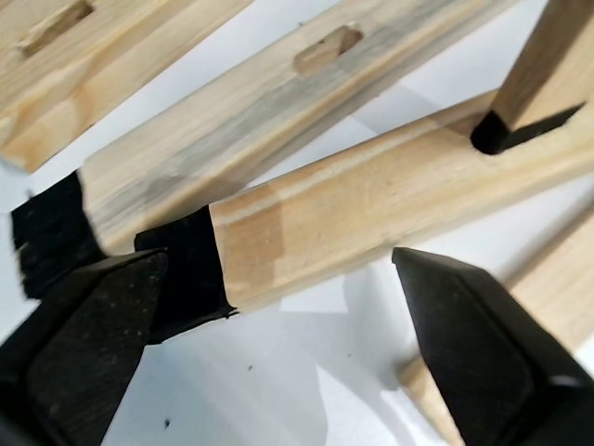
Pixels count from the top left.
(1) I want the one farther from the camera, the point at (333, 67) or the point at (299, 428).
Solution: The point at (333, 67)
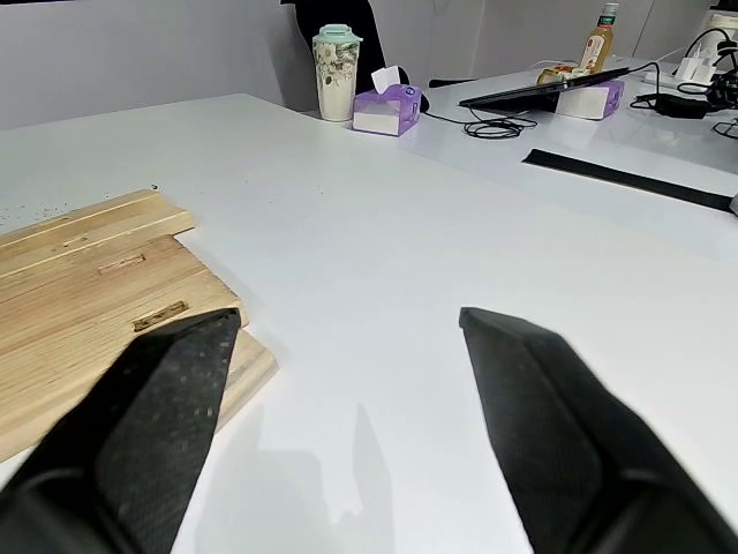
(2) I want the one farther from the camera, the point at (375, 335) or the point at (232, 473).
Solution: The point at (375, 335)
